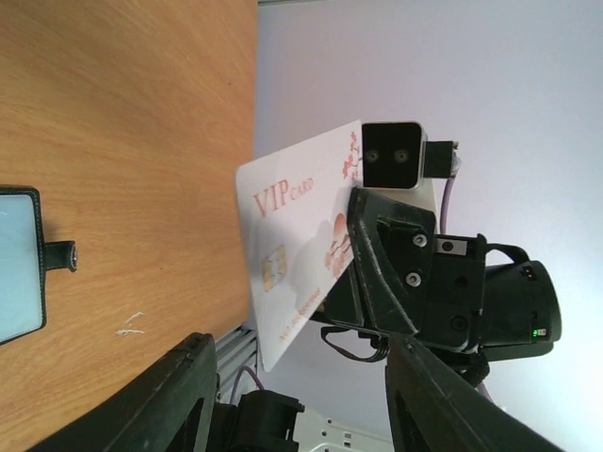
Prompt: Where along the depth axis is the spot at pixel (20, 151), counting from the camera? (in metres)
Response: Roughly 0.256 m.

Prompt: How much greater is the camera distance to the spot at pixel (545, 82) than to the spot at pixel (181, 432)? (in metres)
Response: Estimated 0.601 m.

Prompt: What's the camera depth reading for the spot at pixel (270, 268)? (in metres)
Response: The spot at pixel (270, 268) sits about 0.091 m away.

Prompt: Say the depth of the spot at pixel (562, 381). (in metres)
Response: The spot at pixel (562, 381) sits about 0.658 m away.

